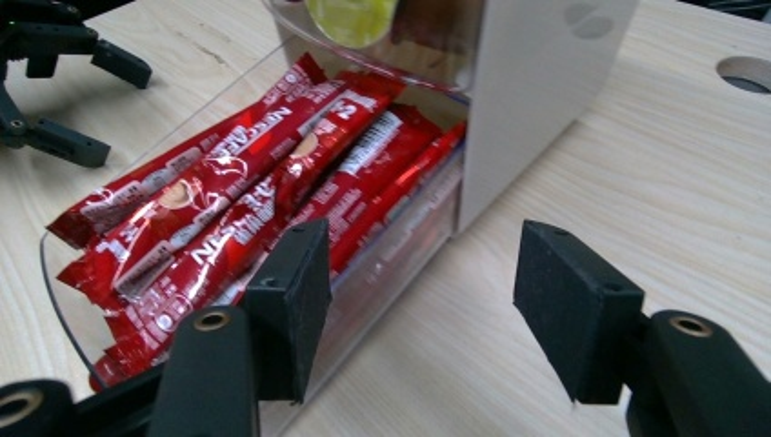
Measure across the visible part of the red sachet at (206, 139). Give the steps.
Real size ≈ 14.0 cm
Edges: (60, 237), (318, 66)
Size in the image = sqrt((318 - 60)^2 + (237 - 66)^2) = 310 px
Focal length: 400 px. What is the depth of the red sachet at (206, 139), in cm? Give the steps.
Depth = focal length * real size / size in the image = 400 * 14.0 / 310 = 18.1 cm
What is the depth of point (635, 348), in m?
0.07
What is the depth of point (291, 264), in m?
0.08
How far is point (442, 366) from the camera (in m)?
0.18
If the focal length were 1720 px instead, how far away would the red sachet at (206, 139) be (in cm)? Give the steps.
Depth = focal length * real size / size in the image = 1720 * 14.0 / 310 = 77.7 cm
